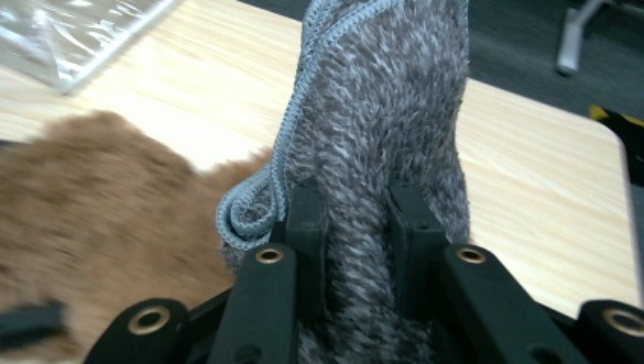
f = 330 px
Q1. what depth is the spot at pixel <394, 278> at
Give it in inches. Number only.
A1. 3.4

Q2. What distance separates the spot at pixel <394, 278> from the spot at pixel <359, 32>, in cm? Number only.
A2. 6.8

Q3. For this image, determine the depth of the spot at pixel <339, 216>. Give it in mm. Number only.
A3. 89

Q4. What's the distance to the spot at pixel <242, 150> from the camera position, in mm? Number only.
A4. 302

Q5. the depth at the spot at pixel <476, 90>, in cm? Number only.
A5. 37.5

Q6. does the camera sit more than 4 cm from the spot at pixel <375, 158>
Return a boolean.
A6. true

